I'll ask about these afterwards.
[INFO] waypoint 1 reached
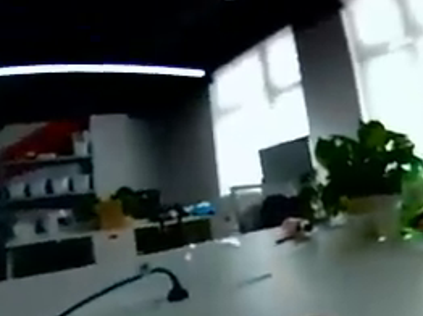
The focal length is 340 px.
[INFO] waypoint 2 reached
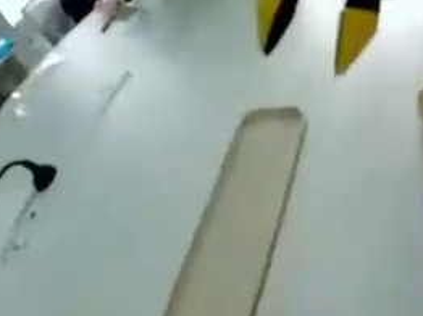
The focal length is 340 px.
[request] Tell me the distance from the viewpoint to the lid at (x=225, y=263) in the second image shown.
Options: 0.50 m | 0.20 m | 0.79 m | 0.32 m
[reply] 0.20 m
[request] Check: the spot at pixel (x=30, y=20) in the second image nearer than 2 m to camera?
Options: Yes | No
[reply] Yes
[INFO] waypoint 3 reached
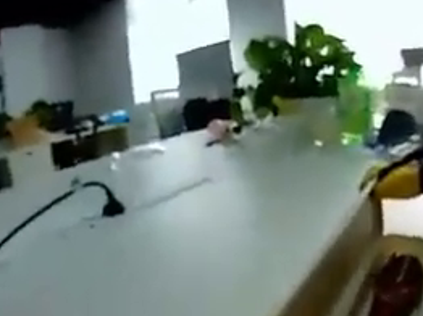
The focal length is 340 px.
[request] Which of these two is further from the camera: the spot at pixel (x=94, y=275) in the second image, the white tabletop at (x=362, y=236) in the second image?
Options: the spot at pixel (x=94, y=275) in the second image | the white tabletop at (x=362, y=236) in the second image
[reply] the spot at pixel (x=94, y=275) in the second image
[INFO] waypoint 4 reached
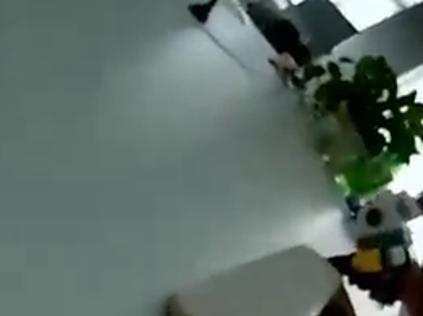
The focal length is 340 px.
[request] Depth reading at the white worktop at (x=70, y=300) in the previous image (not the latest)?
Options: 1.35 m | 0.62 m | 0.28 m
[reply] 0.28 m
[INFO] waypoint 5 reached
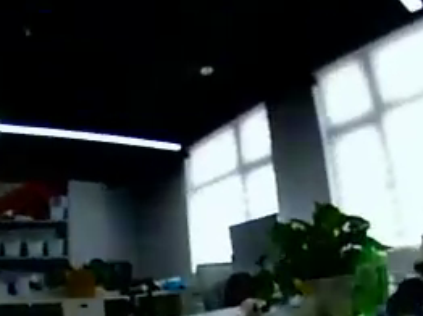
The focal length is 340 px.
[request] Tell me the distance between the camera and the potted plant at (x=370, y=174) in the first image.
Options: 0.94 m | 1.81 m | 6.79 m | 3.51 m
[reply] 0.94 m
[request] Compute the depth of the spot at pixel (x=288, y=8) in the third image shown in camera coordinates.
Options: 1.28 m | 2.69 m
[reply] 2.69 m
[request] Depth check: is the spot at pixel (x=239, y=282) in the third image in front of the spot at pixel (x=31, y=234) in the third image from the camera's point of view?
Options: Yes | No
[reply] Yes
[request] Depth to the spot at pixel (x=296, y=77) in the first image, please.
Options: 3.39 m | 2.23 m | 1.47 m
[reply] 3.39 m
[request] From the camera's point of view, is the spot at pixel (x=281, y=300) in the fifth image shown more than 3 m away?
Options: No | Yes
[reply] No
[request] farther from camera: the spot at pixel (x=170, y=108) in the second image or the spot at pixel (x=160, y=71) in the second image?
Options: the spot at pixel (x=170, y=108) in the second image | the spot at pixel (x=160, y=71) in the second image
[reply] the spot at pixel (x=160, y=71) in the second image
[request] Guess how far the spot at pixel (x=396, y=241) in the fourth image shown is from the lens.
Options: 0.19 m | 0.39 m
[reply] 0.39 m
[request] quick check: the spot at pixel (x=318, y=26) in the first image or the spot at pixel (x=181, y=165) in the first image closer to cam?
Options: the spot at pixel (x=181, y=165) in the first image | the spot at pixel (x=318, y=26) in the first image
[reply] the spot at pixel (x=318, y=26) in the first image
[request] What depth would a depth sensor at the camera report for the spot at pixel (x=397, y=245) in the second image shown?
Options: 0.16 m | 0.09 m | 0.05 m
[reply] 0.16 m
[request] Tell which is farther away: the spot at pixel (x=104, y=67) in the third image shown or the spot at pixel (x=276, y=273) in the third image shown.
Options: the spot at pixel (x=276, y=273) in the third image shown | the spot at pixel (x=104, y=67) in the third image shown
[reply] the spot at pixel (x=104, y=67) in the third image shown
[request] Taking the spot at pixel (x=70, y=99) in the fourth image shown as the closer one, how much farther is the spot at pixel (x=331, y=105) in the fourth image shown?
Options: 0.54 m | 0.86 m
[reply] 0.86 m
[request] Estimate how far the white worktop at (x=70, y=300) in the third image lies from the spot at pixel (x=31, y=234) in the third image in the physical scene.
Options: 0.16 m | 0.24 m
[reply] 0.24 m
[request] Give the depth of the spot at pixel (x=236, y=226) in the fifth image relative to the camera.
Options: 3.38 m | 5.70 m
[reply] 3.38 m
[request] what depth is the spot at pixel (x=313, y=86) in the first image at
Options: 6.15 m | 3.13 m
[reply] 3.13 m
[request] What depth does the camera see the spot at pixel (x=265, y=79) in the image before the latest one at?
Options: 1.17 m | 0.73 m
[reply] 0.73 m
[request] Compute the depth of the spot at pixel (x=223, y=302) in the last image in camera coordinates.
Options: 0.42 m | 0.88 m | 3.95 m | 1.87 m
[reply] 1.87 m
